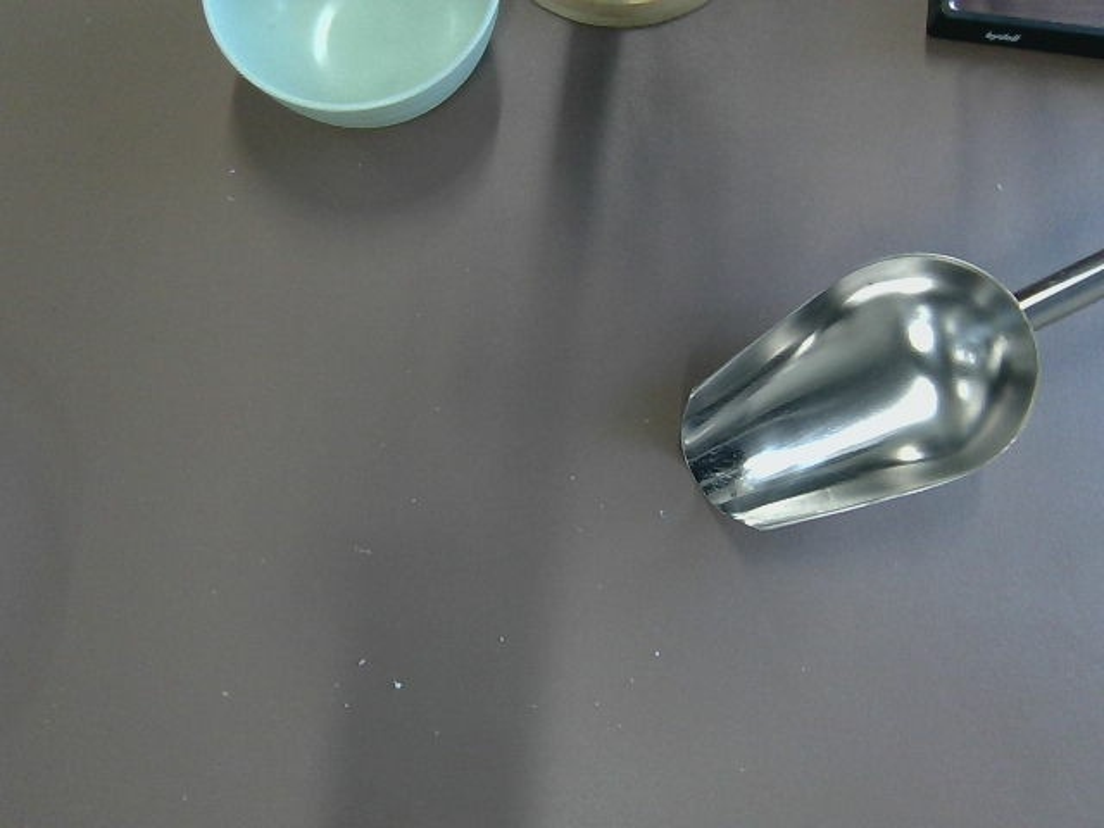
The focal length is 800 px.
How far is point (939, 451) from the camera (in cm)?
34.3
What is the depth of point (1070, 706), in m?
0.35
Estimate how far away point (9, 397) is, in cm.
38.9
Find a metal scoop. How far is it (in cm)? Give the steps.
Location: (863, 387)
Endpoints: (680, 440), (1034, 336)
Size in the image = sqrt((1034 - 680)**2 + (440 - 336)**2) = 369 px
Actual size ~ 15.1 cm
Depth = focal length * actual size / size in the image = 800 * 15.1 / 369 = 32.7 cm
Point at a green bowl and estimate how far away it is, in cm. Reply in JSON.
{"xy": [352, 52], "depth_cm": 39.9}
